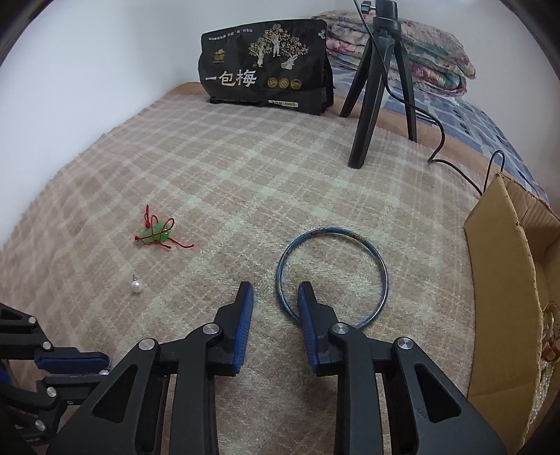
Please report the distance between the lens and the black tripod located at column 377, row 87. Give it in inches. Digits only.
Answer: 6.3
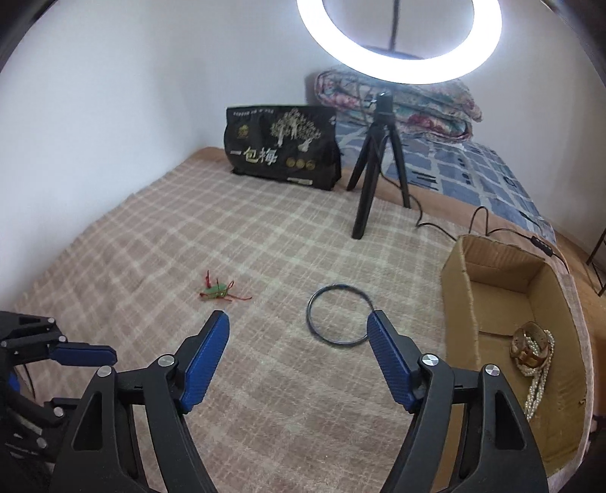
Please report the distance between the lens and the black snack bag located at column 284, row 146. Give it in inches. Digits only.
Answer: 15.2
